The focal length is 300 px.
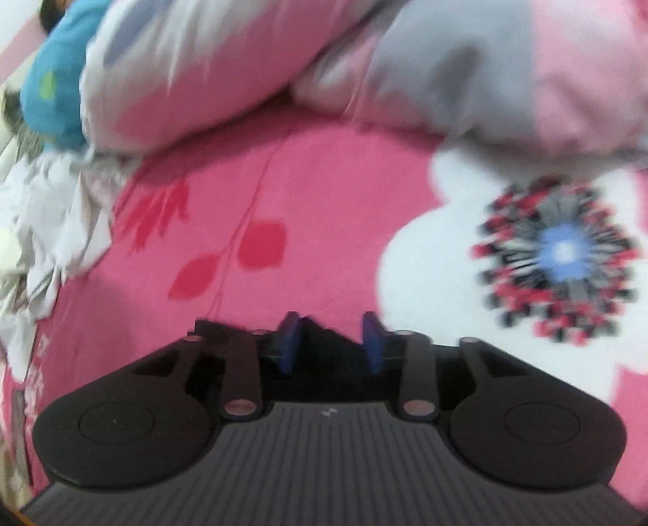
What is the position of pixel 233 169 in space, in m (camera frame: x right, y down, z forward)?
(-0.093, -0.081, 0.291)

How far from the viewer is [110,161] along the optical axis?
0.358 metres

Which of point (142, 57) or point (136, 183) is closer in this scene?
point (142, 57)

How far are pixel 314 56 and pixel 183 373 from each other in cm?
25.2

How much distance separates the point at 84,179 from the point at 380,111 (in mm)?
411

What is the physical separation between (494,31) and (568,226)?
0.134 meters

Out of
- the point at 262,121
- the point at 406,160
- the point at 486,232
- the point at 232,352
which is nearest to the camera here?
the point at 232,352

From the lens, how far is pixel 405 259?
0.188m

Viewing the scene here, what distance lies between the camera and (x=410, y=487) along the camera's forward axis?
0.036m

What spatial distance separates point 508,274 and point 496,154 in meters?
0.099

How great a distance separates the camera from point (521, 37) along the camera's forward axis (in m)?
0.112

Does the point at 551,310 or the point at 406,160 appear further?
the point at 406,160

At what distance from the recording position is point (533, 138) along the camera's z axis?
0.455 feet

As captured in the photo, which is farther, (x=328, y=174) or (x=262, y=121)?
(x=262, y=121)

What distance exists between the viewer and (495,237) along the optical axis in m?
0.173

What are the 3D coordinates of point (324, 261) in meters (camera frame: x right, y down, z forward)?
(0.000, 0.008, 0.207)

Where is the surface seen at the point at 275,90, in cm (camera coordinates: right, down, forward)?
(-4.8, -15.7, 26.5)

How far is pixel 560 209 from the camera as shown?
0.529 feet

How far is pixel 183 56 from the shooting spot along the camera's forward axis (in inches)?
7.59

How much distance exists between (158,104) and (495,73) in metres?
0.289

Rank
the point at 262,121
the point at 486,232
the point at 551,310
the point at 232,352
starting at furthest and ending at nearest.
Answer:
1. the point at 262,121
2. the point at 486,232
3. the point at 551,310
4. the point at 232,352

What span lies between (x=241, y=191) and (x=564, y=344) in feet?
0.923

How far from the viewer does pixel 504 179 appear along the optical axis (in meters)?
0.187
